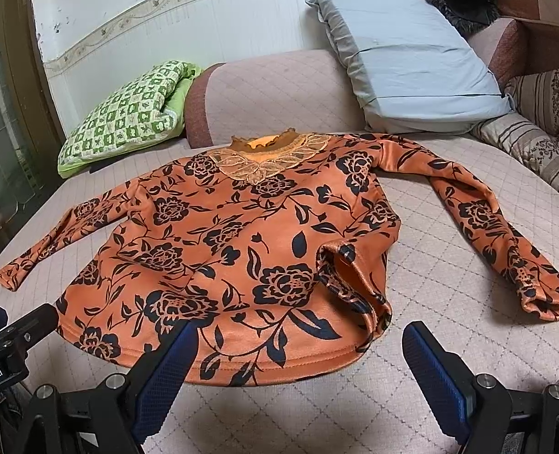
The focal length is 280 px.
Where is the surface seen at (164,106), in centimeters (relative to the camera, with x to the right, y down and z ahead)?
(-33.5, -34.8, 72.1)

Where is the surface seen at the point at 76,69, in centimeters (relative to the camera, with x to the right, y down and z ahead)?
(-90.2, -70.4, 86.7)

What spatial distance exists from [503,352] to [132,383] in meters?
0.231

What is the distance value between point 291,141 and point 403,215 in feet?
0.693

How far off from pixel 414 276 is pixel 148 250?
242mm

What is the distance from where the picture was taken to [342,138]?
39.4 cm

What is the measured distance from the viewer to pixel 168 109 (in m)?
0.716

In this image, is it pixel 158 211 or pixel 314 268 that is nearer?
pixel 314 268

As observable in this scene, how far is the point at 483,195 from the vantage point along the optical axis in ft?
0.904

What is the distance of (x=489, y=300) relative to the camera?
0.188 meters

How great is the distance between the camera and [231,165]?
0.368 m

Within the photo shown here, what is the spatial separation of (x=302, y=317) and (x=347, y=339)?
0.032m

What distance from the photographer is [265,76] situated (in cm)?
64.4

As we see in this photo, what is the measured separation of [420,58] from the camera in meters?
0.465

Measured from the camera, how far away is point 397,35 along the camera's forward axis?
1.578 ft

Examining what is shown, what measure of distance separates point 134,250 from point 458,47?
0.759 metres

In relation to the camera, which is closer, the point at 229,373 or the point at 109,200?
the point at 229,373

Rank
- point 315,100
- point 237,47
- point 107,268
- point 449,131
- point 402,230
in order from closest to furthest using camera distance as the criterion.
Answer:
point 107,268, point 402,230, point 449,131, point 315,100, point 237,47

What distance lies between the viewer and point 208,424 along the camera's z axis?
148mm

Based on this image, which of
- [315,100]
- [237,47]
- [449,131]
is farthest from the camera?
[237,47]

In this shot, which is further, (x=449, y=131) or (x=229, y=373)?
(x=449, y=131)

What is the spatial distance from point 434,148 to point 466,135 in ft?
0.432

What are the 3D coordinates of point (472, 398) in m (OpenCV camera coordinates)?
(0.055, 0.049, 0.057)
